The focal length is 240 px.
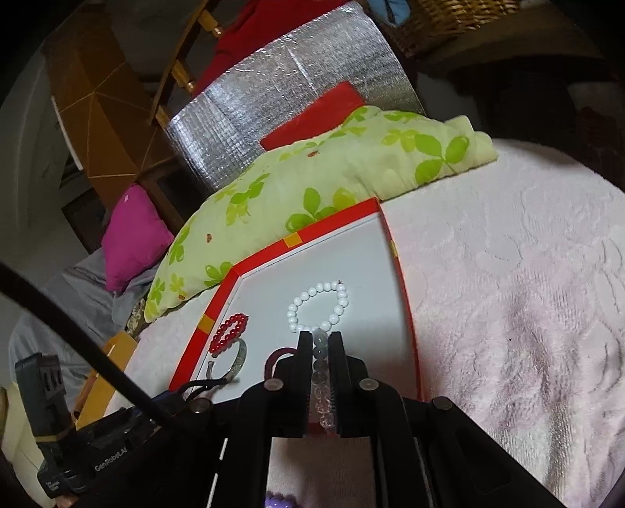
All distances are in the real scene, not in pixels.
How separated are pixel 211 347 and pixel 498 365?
0.297 m

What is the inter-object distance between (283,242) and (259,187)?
0.131 metres

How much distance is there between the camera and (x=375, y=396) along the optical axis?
0.070 metres

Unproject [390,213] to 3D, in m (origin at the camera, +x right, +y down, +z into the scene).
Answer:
(0.102, -0.085, 0.319)

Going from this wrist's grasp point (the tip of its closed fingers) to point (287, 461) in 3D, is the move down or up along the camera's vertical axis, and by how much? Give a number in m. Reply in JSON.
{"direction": "down", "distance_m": 0.094}

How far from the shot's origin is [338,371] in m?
0.088

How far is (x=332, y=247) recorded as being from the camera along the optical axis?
0.311 metres

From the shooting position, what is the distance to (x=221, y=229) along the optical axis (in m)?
0.428

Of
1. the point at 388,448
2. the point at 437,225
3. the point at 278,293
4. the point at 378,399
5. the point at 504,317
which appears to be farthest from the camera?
the point at 278,293

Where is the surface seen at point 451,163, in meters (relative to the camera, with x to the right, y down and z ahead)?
(0.201, -0.166, 0.290)

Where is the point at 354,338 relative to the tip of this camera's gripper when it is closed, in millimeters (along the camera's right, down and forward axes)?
(29, 15, 56)

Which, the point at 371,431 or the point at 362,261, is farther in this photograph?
the point at 362,261

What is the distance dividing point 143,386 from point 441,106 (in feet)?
3.882

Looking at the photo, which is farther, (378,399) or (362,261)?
(362,261)

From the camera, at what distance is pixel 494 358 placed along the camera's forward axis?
4.59 inches

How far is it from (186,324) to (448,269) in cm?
44.5

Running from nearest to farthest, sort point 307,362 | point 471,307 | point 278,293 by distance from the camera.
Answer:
point 307,362, point 471,307, point 278,293

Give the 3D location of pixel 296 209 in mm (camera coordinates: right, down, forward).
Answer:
(-33, -103, 371)

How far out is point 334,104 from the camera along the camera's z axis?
68.0 cm

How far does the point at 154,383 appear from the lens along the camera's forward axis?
306mm

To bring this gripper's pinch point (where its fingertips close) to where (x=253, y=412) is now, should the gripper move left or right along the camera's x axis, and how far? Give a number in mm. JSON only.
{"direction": "left", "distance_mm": 20}

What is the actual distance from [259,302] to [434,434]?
0.275 metres

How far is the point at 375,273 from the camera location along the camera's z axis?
0.231 metres

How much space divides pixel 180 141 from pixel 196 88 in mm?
267

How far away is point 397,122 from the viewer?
15.81 inches

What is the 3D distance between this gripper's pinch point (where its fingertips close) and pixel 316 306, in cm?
10.9
